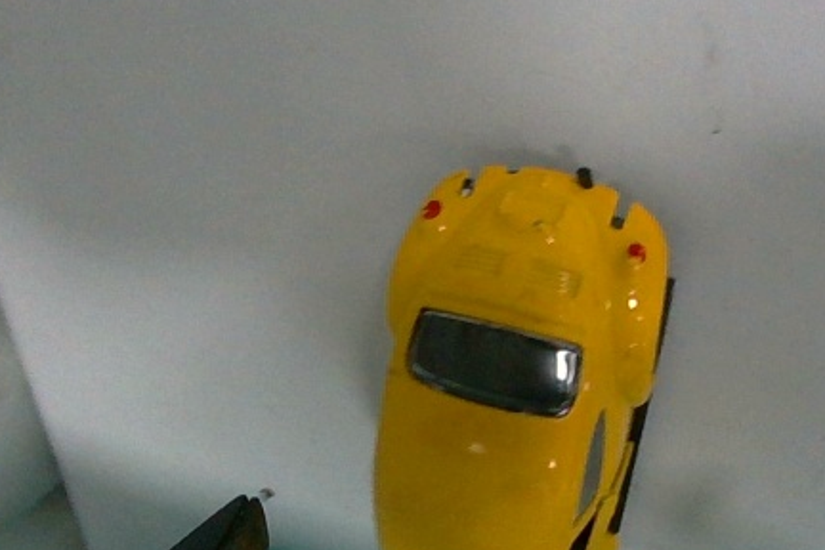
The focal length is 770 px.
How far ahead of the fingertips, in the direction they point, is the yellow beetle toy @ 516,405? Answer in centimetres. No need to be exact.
Approximately 1cm
